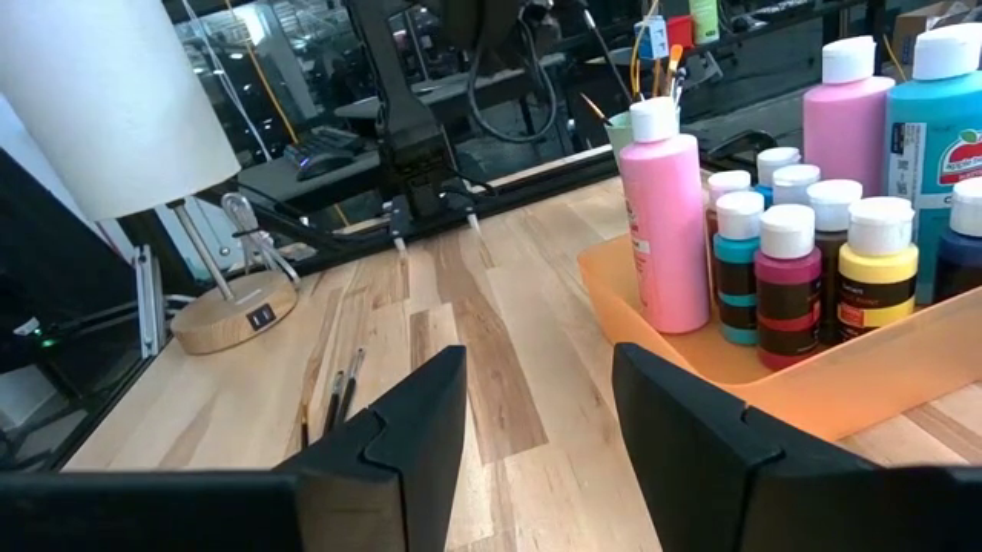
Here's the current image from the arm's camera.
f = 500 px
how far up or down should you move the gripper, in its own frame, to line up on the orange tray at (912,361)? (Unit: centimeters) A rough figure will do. 7 down
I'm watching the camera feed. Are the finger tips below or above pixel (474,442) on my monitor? above
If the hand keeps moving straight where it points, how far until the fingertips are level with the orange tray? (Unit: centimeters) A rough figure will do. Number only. 11
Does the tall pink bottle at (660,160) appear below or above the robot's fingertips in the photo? above
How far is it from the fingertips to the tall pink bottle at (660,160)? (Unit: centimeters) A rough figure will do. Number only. 23
